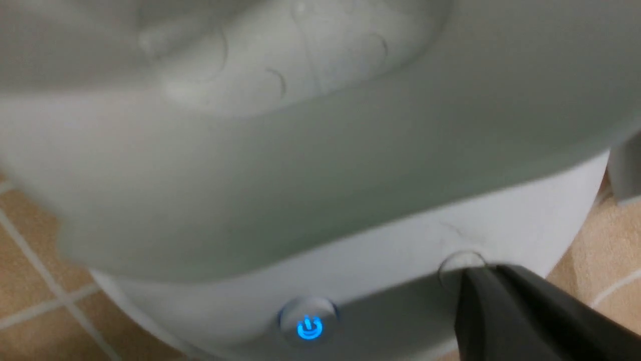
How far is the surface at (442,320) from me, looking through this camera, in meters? Around 0.130 meters.
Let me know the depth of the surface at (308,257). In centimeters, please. Around 11.6 centimeters.
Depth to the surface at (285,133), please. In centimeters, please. Around 9.5 centimeters.
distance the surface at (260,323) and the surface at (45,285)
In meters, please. Around 0.076 meters.
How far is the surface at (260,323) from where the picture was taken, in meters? Around 0.122 meters.
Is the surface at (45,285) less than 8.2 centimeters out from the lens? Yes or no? No.
